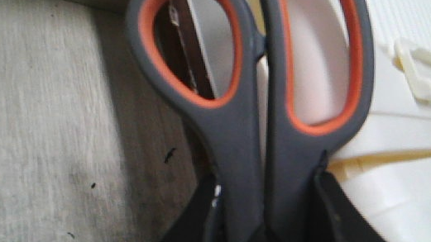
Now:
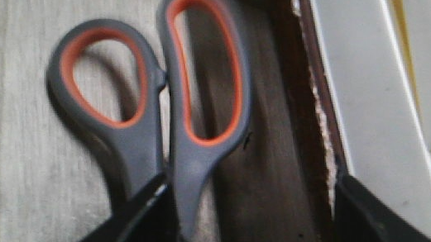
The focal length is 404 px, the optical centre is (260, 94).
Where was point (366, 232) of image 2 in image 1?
on the gripper
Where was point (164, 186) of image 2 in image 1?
on the gripper
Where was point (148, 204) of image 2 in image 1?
on the gripper
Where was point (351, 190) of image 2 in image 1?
on the gripper
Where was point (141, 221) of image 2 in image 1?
on the gripper
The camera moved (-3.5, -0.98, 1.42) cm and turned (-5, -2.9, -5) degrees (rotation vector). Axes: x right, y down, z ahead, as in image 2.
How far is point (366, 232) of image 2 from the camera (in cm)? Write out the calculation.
Match in image 1: it moves with the camera, so can't triangulate
Depth by eye ≈ 8.7 cm
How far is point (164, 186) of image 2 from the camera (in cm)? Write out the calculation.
Match in image 1: it moves with the camera, so can't triangulate
Depth by eye ≈ 10.6 cm
